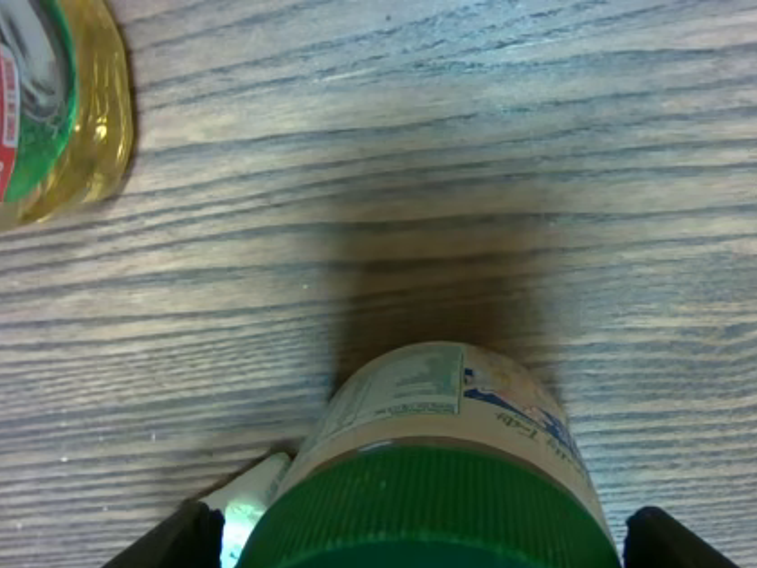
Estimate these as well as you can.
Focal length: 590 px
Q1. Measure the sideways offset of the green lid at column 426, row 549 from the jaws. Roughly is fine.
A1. Left: 1 mm

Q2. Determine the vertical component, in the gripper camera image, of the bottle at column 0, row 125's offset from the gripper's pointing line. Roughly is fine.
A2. Up: 60 mm

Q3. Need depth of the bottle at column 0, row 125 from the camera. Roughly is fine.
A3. 102 mm

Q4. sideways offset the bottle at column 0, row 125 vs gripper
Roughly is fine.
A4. Left: 77 mm

